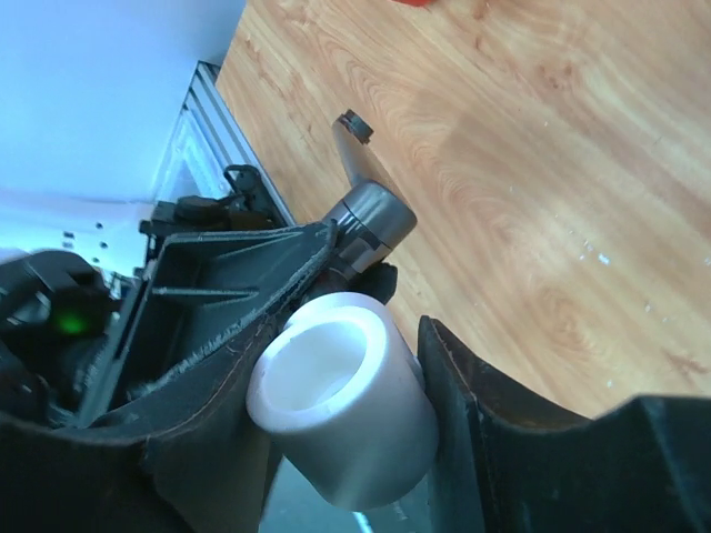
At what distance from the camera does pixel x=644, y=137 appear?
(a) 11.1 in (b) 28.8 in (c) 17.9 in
a
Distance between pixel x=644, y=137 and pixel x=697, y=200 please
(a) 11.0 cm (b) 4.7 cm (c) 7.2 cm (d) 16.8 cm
b
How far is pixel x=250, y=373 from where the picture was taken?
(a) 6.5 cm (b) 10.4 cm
b
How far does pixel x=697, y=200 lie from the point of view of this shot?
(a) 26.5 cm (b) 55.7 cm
a
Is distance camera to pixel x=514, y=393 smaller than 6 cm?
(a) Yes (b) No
b
